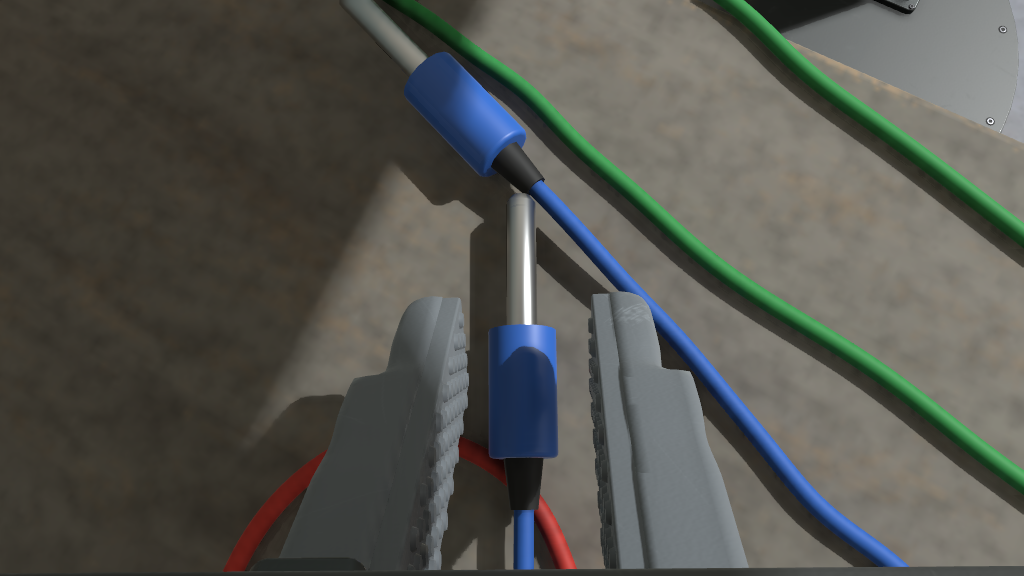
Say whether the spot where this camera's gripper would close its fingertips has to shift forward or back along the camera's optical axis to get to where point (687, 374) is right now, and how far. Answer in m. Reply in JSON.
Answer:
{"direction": "back", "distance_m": 0.034}

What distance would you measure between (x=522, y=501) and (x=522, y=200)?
2.44 inches

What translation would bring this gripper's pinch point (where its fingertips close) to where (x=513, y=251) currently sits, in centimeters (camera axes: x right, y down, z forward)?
(-0.3, -1.8, 1.6)

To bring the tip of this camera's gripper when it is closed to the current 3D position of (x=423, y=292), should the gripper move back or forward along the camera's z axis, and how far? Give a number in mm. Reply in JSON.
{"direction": "forward", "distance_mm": 26}

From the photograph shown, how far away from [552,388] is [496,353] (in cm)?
1.3

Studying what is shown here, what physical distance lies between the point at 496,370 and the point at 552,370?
0.011 metres

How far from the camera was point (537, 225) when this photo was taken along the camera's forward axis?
191mm

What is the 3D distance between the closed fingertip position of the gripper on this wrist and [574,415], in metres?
0.026

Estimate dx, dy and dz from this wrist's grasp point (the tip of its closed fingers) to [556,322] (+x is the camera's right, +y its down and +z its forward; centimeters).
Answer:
(0.7, -0.3, 2.2)

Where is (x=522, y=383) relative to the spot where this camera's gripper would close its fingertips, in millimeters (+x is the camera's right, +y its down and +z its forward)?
(-1, 9, 6)

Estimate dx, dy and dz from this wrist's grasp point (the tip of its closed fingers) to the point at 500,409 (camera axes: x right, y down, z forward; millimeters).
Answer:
(-5, 14, 6)

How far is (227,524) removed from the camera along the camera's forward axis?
0.591ft

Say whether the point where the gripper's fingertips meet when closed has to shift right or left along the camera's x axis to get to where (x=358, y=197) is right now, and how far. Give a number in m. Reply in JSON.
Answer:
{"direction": "left", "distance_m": 0.038}

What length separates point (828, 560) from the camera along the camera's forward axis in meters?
0.171

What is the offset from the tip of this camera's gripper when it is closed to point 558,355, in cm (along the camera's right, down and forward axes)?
(0.7, 0.4, 2.0)

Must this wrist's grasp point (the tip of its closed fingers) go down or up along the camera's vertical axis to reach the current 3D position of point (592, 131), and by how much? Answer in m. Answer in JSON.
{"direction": "up", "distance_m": 0.046}

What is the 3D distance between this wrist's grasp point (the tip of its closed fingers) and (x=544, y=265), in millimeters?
30

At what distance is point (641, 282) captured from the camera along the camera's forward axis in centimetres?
18.7

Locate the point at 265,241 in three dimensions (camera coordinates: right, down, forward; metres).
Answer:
(-0.056, -0.011, 0.194)

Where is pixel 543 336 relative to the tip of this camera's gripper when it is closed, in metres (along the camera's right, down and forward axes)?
(0.003, 0.000, 0.009)
